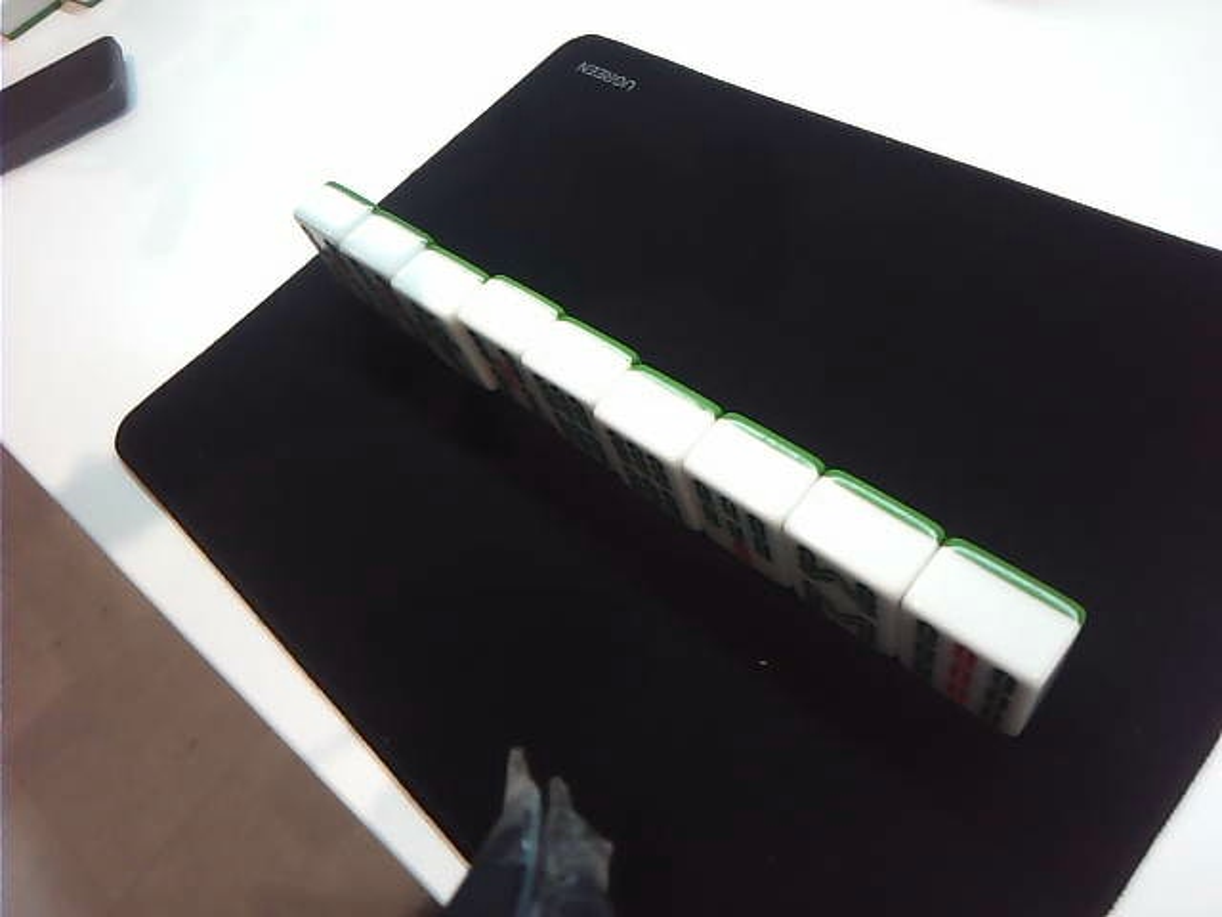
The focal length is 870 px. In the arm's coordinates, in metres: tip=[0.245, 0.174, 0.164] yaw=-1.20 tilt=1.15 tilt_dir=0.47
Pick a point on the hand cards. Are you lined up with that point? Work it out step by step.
Hand cards: at (659, 428)
Going straight down, the gripper lands: below the image
Offset right in the image ≈ -0.004 m
Offset up in the image ≈ 0.116 m
Image right, in the arm's axes = (cos(yaw), sin(yaw)) = (cos(-1.20), sin(-1.20)) = (0.362, -0.932)
Image up, in the arm's axes = (-sin(yaw), cos(yaw)) = (0.932, 0.362)
Move = offset right * image right + offset up * image up = -0.004 * (0.362, -0.932) + 0.116 * (0.932, 0.362) = (0.107, 0.046) m
New position = tip + move = (0.245, 0.174) + (0.107, 0.046) = (0.352, 0.220) m
Length of the move = sqrt(0.107^2 + 0.046^2) = 0.116 m
Lined up (within 0.02 m)? 0.116 >= 0.02, so no
